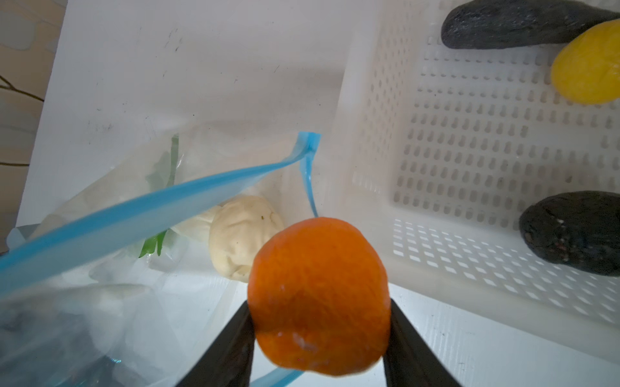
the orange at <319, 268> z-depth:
7.6 centimeters
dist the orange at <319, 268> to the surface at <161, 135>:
36.8 centimeters
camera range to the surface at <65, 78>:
41.2 centimeters
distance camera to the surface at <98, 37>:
39.5 centimeters
